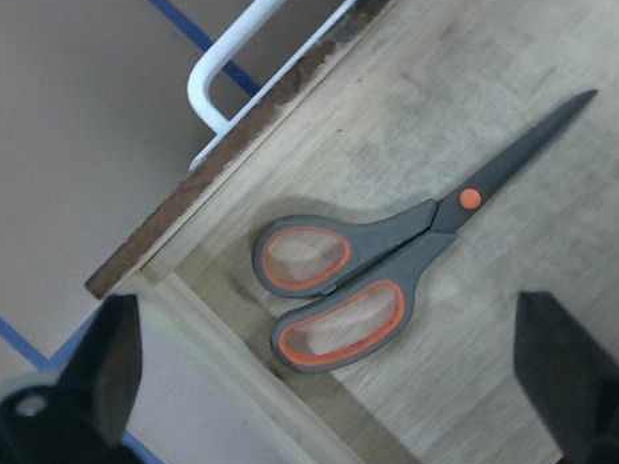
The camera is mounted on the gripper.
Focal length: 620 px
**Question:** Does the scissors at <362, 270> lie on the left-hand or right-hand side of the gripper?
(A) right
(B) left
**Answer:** (A) right

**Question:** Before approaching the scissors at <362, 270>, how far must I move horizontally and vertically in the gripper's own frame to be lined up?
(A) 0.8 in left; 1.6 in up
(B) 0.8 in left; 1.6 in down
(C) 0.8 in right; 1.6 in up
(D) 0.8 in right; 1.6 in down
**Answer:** (D) 0.8 in right; 1.6 in down

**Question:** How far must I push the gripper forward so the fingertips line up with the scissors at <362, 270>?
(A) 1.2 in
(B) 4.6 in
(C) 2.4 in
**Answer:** (B) 4.6 in

